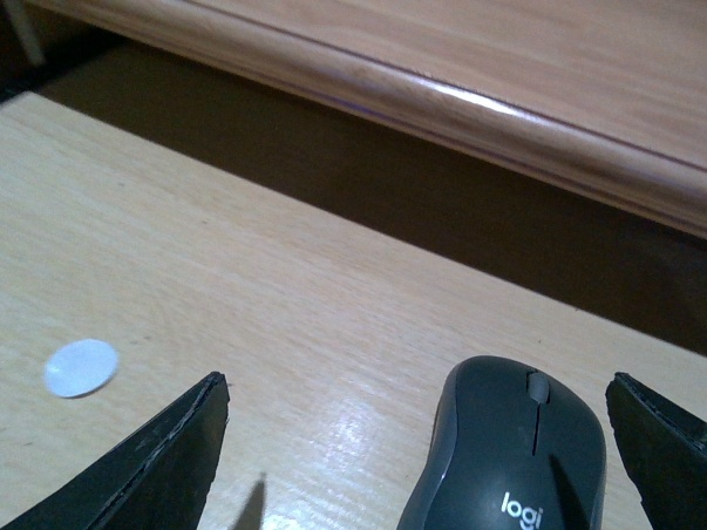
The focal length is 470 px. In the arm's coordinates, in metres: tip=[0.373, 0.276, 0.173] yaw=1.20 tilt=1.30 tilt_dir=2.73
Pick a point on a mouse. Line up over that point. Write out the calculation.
Mouse: at (504, 470)
Going straight down, the gripper lands at: (368, 512)
Offset right in the image: about 0.036 m
Offset up in the image: about 0.002 m
Image right, in the arm's axes = (cos(yaw), sin(yaw)) = (cos(1.20), sin(1.20)) = (0.362, 0.932)
Image up, in the arm's axes = (-sin(yaw), cos(yaw)) = (-0.932, 0.362)
Move = offset right * image right + offset up * image up = 0.036 * (0.362, 0.932) + 0.002 * (-0.932, 0.362) = (0.011, 0.034) m
New position = tip + move = (0.373, 0.276) + (0.011, 0.034) = (0.384, 0.310) m
Distance to move = sqrt(0.011^2 + 0.034^2) = 0.036 m
Lined up already (within 0.02 m)? 0.036 >= 0.02, so no
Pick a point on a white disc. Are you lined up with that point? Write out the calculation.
White disc: at (81, 367)
Going straight down, the gripper lands at: (368, 512)
Offset right in the image: about -0.110 m
Offset up in the image: about 0.046 m
Image right, in the arm's axes = (cos(yaw), sin(yaw)) = (cos(1.20), sin(1.20)) = (0.362, 0.932)
Image up, in the arm's axes = (-sin(yaw), cos(yaw)) = (-0.932, 0.362)
Move = offset right * image right + offset up * image up = -0.110 * (0.362, 0.932) + 0.046 * (-0.932, 0.362) = (-0.083, -0.086) m
New position = tip + move = (0.373, 0.276) + (-0.083, -0.086) = (0.290, 0.190) m
Distance to move = sqrt((-0.083)^2 + (-0.086)^2) = 0.120 m
Lined up (within 0.02 m)? 0.120 >= 0.02, so no
